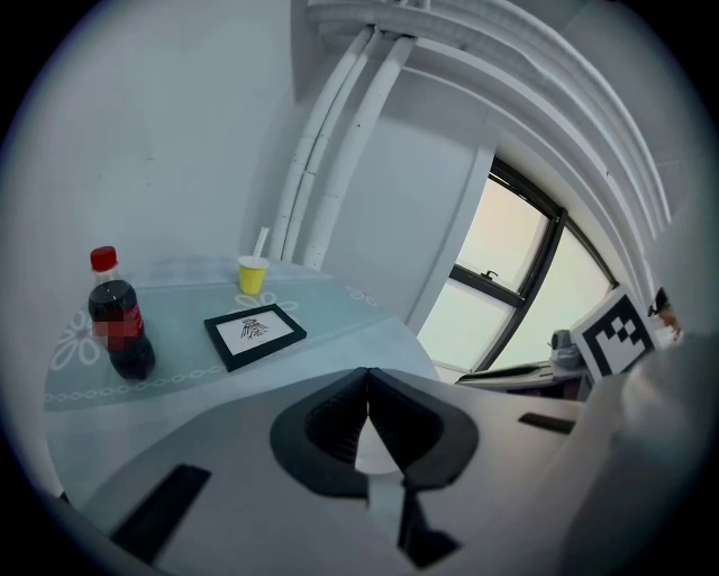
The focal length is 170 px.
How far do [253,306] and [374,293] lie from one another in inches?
26.50

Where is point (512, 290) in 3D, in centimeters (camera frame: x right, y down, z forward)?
(127.7, 1.5, 114.6)

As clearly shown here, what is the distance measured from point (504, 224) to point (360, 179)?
3.687 ft

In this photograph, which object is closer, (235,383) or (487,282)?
(235,383)

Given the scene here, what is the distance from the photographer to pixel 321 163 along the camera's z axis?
57.7 cm

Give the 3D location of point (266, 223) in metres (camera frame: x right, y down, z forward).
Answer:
(-0.498, -0.350, 0.804)

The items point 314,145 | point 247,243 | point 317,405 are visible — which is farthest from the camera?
point 247,243

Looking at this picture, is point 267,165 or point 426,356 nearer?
point 426,356

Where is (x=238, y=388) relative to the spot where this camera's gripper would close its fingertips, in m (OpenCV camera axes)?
(-0.168, 0.078, 0.066)

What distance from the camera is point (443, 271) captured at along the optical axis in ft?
2.769

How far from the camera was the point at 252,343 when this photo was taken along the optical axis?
0.241 meters

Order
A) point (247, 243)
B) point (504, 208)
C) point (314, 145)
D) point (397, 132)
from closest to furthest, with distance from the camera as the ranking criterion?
point (314, 145) → point (397, 132) → point (247, 243) → point (504, 208)

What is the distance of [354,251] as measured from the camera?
87.1 cm

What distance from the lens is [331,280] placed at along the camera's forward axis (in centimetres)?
63.9

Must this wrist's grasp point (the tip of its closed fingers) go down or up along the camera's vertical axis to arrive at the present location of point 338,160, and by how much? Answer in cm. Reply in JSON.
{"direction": "up", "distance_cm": 53.9}

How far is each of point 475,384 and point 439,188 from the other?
34.59 inches

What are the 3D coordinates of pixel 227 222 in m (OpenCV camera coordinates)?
(-0.633, -0.318, 0.657)

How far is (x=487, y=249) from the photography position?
109.4cm

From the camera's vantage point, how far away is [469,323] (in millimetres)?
1262

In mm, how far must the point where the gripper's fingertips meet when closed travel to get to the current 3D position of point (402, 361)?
277

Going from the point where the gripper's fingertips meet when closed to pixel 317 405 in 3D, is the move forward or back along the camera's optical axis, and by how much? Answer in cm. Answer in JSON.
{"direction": "back", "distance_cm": 4.8}

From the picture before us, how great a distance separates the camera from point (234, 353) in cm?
20.7

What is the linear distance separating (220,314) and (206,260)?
0.944ft

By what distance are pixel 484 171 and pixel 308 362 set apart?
109.6 centimetres

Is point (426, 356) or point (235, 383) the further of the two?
point (426, 356)

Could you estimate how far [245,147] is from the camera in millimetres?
536

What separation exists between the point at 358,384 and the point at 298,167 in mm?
760
